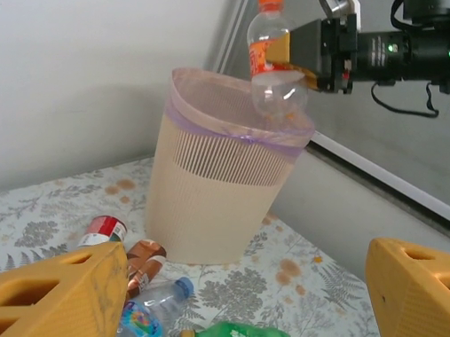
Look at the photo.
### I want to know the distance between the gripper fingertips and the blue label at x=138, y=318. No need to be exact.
45cm

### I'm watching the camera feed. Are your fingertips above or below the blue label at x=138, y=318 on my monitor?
above

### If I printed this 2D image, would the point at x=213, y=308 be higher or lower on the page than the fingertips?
lower

